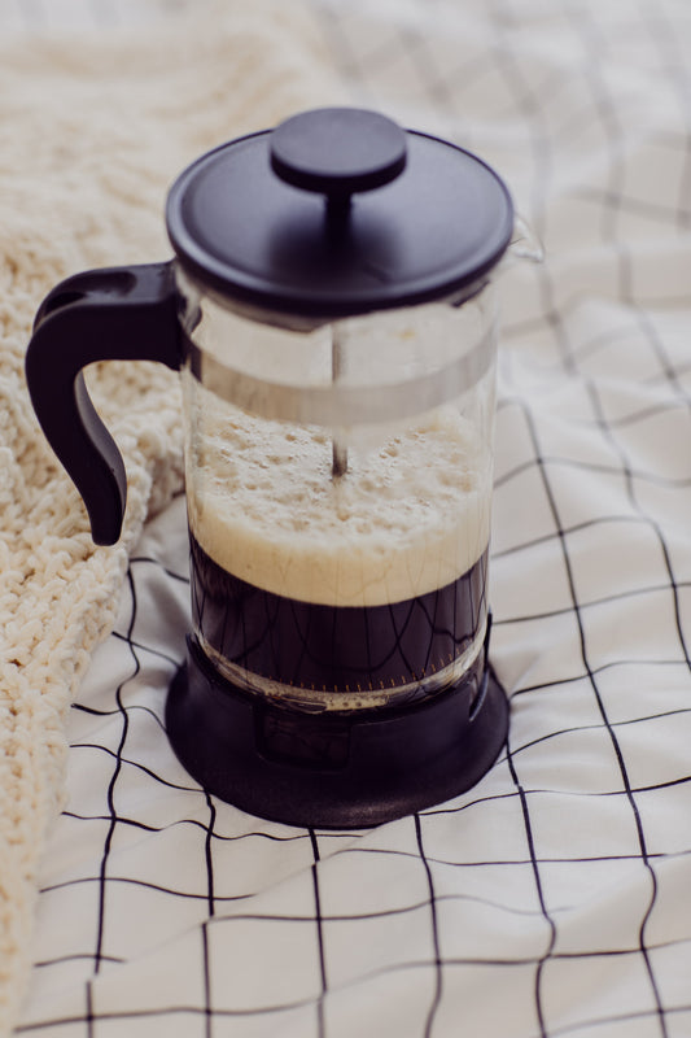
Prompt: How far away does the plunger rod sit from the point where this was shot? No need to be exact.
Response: About 508 mm

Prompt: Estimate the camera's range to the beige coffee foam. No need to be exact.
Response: About 527 mm

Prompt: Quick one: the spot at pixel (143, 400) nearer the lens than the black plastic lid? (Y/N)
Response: N

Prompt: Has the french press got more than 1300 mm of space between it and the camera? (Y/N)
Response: N

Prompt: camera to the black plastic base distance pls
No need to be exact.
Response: About 564 mm

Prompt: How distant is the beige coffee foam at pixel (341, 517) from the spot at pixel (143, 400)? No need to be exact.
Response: About 154 mm

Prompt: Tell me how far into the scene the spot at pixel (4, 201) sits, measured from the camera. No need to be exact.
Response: About 661 mm

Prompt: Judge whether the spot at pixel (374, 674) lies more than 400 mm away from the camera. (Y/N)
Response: Y

